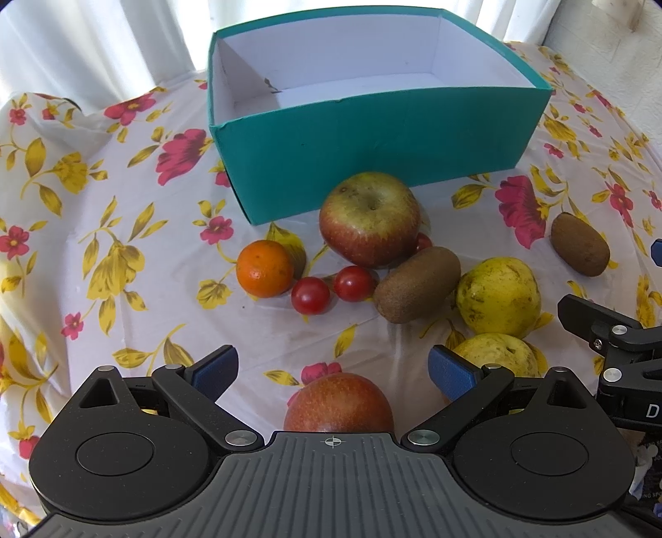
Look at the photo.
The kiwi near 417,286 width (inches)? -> 1.5
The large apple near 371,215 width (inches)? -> 2.6
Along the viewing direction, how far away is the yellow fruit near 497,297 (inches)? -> 6.6
